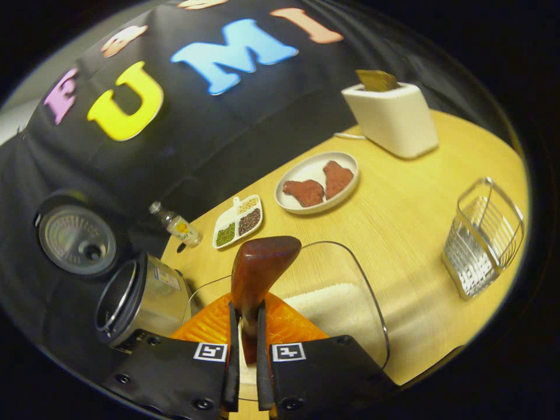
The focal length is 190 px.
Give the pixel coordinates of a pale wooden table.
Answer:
(416, 233)

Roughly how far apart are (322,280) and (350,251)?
6.5 centimetres

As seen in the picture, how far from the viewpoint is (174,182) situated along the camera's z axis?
619 millimetres

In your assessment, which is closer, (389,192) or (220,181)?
(389,192)

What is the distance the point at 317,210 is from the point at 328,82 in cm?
54.5

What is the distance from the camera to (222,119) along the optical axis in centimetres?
53.5

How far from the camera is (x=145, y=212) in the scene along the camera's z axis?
63.8cm

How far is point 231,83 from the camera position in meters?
0.462

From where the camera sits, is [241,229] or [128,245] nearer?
[128,245]

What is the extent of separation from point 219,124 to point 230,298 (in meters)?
0.611

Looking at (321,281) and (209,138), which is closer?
(321,281)

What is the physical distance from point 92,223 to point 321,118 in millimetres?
761

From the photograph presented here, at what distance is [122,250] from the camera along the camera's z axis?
286 millimetres

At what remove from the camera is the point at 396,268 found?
202 mm

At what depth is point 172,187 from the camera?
627 millimetres

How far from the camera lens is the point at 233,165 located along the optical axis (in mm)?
642

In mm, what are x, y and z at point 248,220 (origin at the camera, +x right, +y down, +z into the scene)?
(-79, 31, 468)

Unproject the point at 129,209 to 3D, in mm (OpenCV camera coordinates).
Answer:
(-644, -9, 603)
